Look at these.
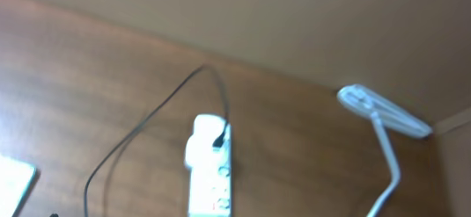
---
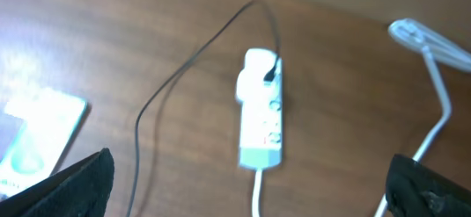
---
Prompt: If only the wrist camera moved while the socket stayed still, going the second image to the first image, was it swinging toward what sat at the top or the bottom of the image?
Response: The top

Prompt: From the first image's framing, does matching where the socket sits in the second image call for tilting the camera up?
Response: No

